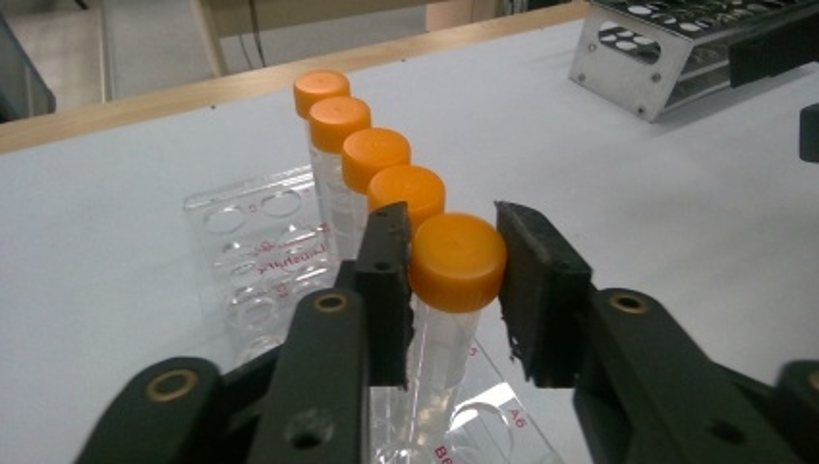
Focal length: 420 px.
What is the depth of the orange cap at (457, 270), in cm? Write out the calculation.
Real span ≈ 2.1 cm
Edges: (457, 213), (457, 312)
Span in the image = 312 − 213 = 99 px
Distance from the camera = focal length × real span / span in the image = 420 × 2.1 / 99 = 8.9 cm
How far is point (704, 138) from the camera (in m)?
0.35
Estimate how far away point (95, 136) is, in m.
0.34
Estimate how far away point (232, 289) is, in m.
0.24
